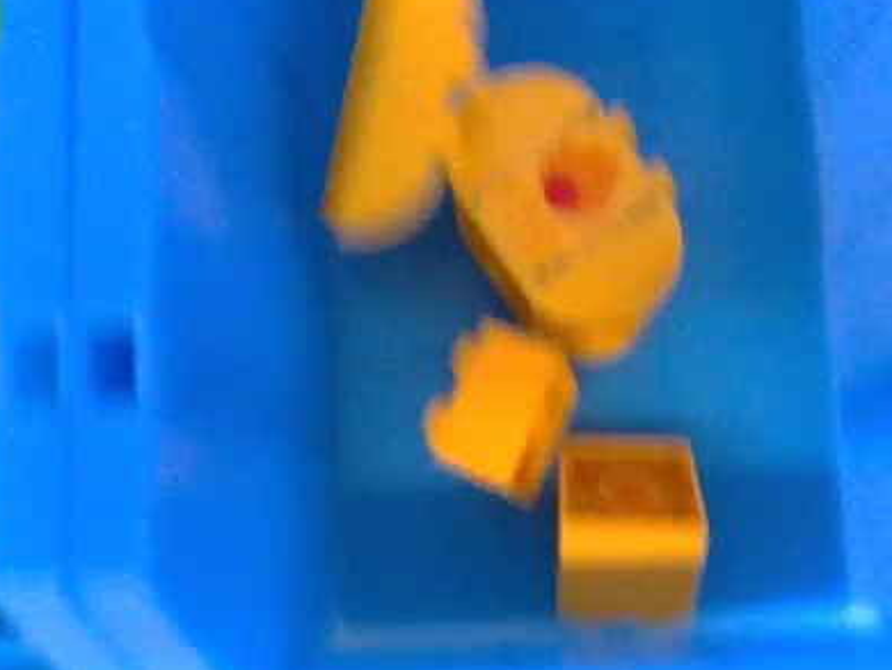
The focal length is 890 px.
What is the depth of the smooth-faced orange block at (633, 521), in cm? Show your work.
Physical size ≈ 4.4 cm
Endpoints: (633, 437), (633, 620)
Size in pixels = 620 - 437 = 183 px
Distance from the camera = focal length · physical size / size in pixels = 890 · 4.4 / 183 = 21.4 cm
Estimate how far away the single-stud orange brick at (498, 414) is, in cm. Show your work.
Physical size ≈ 3.4 cm
Endpoints: (470, 480), (532, 337)
Size in pixels = √((532 - 470)² + (480 - 337)²) = 156 px
Distance from the camera = focal length · physical size / size in pixels = 890 · 3.4 / 156 = 19.4 cm
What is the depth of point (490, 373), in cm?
19.7
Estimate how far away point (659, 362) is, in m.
0.226
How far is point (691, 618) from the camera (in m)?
0.217
